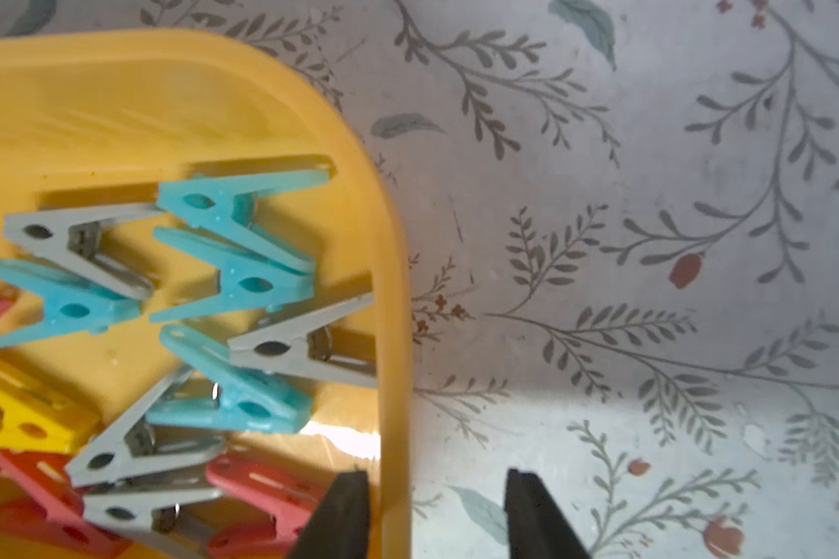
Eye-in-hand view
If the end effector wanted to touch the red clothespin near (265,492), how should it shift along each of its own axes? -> Left: 5.7 centimeters / down: 4.6 centimeters / forward: 3.5 centimeters
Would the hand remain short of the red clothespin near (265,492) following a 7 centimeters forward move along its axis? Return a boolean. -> False
